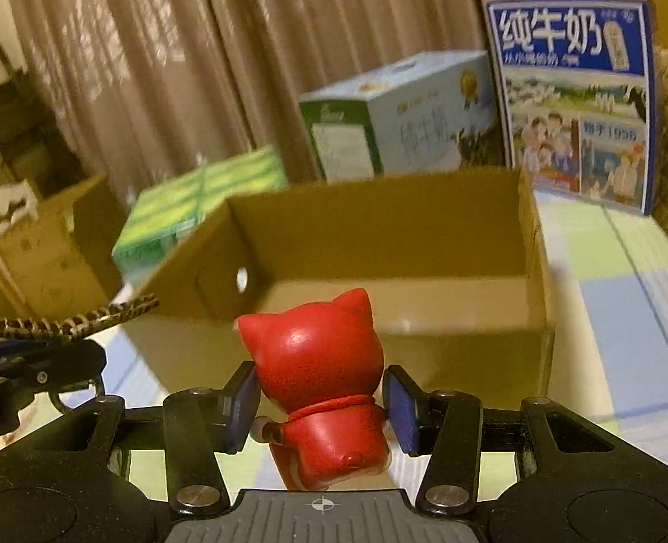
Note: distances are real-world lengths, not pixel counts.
Please give distance of point (528, 414) from point (396, 294).
roughly 38.3 centimeters
quick check: point (579, 214) or point (337, 441) closer to cam?
point (337, 441)
Estimate how far from the lens point (47, 229) is.
roughly 102.5 centimeters
